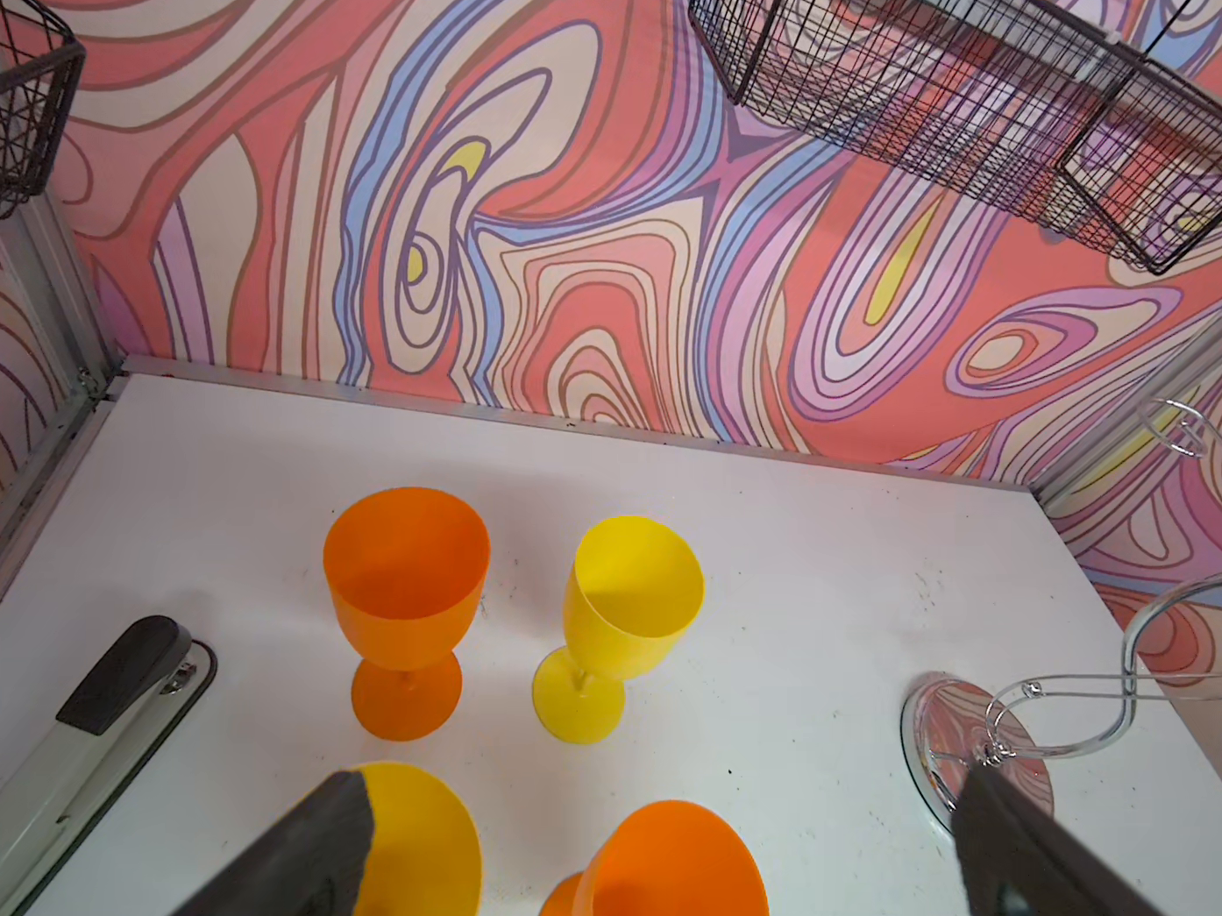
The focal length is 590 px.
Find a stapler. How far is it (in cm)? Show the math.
Pixel: (135, 696)
Endpoints: (30, 755), (103, 814)
Size in the image = sqrt((103 - 30)**2 + (814 - 755)**2) = 94 px
Real size ~ 5.2 cm
Distance from the camera = focal length * real size / size in the image = 590 * 5.2 / 94 = 32.6 cm
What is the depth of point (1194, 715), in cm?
73.8
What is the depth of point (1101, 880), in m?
0.070
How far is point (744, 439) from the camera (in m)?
0.767
